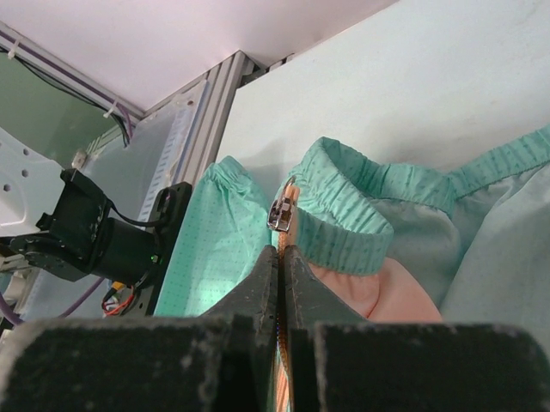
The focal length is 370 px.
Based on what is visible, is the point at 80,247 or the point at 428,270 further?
the point at 80,247

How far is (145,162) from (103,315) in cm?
24.4

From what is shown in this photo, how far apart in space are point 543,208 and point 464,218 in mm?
39

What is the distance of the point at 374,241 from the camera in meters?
0.164

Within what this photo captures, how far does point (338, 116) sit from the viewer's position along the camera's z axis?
321 millimetres

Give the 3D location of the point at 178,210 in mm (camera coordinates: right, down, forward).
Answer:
(-110, 5, 424)

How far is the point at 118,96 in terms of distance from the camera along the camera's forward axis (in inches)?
26.65

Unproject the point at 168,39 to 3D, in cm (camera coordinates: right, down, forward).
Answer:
(-15.4, -24.2, 54.1)

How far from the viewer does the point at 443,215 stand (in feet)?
0.619

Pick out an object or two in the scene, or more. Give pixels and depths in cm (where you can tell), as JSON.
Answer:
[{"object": "metal zip slider", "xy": [282, 212], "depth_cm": 13.9}, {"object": "teal hem band", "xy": [346, 236]}]

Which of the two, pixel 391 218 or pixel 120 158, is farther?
pixel 120 158

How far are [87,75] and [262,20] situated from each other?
13.71 inches

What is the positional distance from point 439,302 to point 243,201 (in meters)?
0.175

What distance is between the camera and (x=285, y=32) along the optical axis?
48.3 cm

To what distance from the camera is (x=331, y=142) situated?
0.233 m

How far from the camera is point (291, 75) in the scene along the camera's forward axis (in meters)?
0.405

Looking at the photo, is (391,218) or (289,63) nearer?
(391,218)

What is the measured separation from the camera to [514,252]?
173 mm
